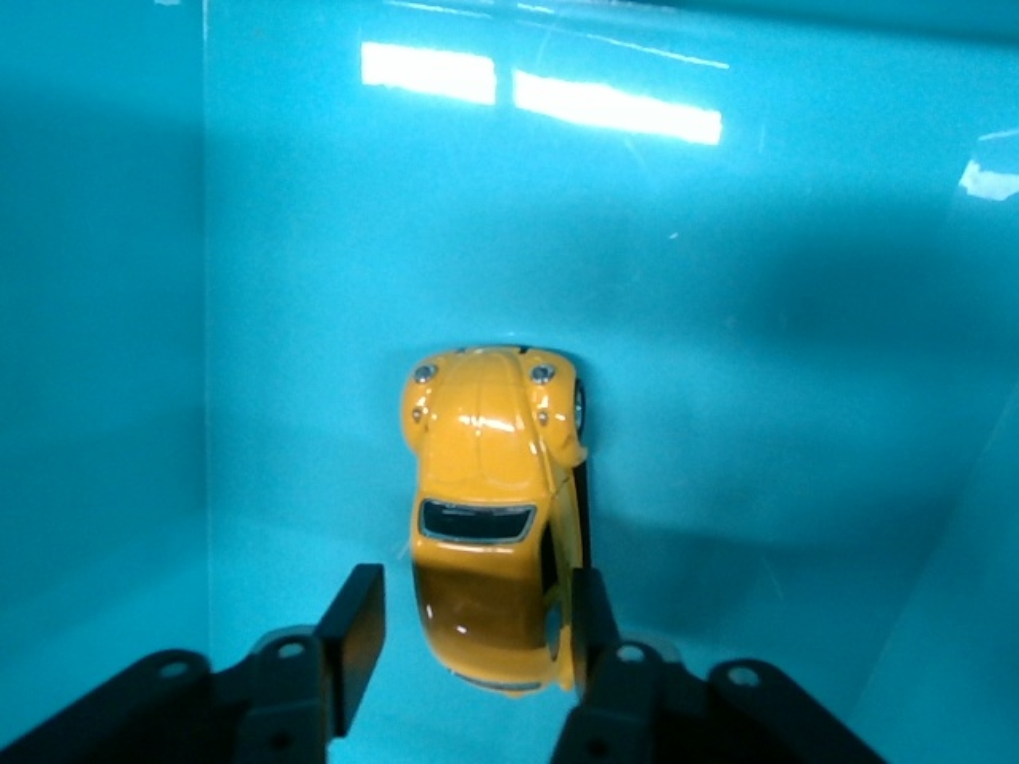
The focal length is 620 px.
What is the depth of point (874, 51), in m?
0.131
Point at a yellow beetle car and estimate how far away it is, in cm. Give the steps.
Pixel: (484, 510)
Opposite edges: (489, 347), (507, 693)
Apparent span = √((507 - 489)² + (693 - 347)²) = 346 px
Actual span ≈ 9.3 cm
Distance from the camera = focal length × actual span / apparent span = 620 × 9.3 / 346 = 16.7 cm
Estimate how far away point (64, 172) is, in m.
0.143
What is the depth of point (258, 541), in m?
0.223
